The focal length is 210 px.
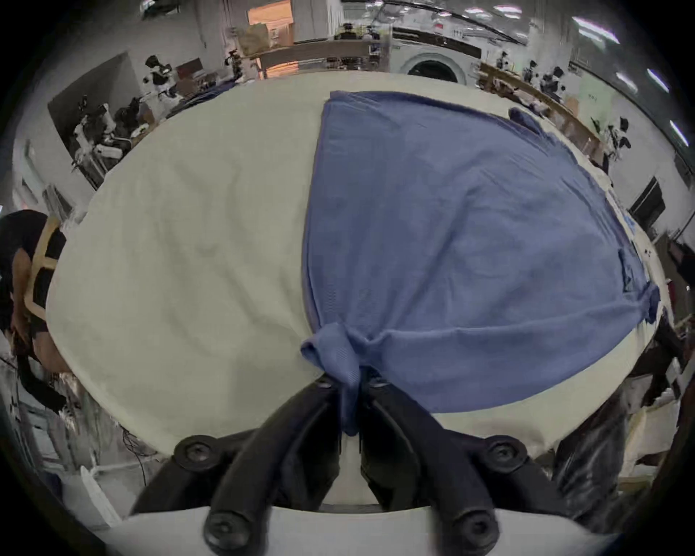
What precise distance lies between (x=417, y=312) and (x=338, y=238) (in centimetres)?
9.1

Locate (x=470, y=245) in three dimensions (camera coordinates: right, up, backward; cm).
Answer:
(12.2, 3.3, -18.0)

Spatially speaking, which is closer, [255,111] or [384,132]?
[384,132]

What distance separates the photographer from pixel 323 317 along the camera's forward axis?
15.3 cm

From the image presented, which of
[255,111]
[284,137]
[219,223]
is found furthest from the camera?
[255,111]

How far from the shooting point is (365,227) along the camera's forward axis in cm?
17.8

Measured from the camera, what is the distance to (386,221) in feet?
0.593

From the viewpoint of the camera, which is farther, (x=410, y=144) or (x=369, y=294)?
(x=410, y=144)

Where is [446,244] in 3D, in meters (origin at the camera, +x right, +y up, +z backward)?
(0.092, 0.032, -0.177)

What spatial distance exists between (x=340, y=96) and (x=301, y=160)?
205 mm

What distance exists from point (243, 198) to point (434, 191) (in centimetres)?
18.7

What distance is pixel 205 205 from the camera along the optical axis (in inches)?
6.19

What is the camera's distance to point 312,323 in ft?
0.471

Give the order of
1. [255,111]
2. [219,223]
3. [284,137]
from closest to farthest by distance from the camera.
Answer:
1. [219,223]
2. [284,137]
3. [255,111]

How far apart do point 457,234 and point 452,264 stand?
33 mm

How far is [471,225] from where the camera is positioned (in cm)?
18.7

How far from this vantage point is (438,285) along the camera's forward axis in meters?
0.171

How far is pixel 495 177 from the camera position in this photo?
0.204 meters

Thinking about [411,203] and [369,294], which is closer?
[369,294]

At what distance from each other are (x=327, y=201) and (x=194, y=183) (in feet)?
0.526

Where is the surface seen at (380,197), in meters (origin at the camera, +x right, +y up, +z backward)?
(0.032, 0.079, -0.189)

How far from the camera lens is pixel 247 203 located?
0.155 metres

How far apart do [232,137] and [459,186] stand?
1.021ft
